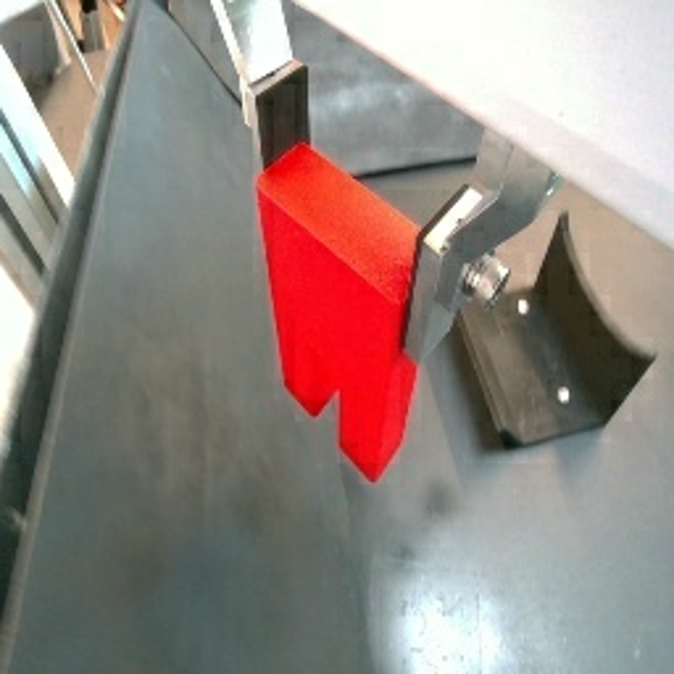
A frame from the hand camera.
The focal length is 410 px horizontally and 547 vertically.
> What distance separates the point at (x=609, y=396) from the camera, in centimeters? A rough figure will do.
32 centimeters, roughly.
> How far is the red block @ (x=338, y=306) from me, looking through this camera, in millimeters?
It's about 145 millimeters away.
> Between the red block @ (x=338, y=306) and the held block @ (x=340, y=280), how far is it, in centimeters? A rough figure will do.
Just about 1 centimeter.
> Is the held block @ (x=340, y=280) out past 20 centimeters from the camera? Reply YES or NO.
NO.
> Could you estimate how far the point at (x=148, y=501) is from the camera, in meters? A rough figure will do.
The point at (x=148, y=501) sits about 0.21 meters away.
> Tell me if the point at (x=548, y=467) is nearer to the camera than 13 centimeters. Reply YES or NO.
NO.
